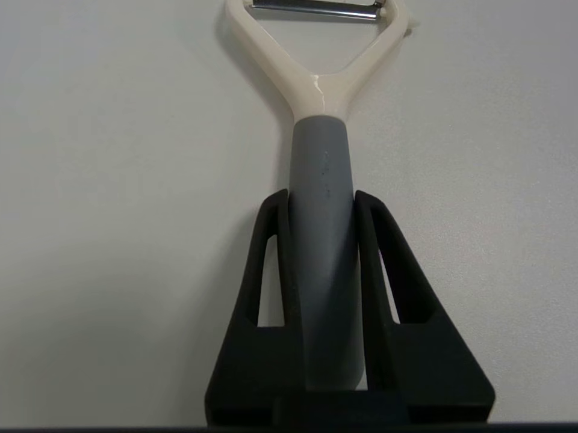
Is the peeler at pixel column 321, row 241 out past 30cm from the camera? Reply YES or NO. NO
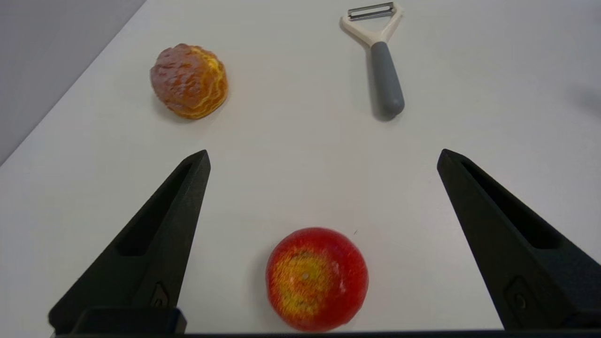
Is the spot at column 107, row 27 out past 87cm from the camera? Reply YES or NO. NO
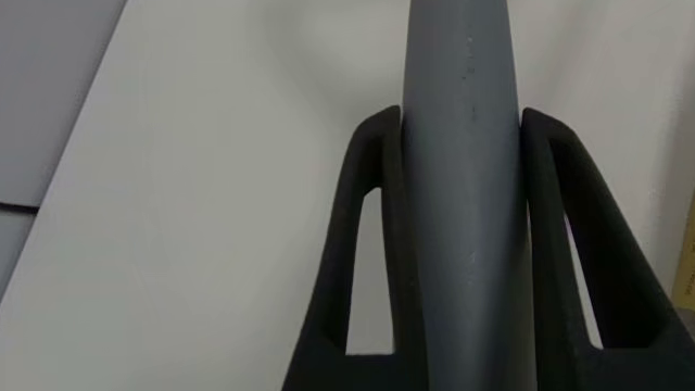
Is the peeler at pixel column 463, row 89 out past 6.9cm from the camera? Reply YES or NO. YES
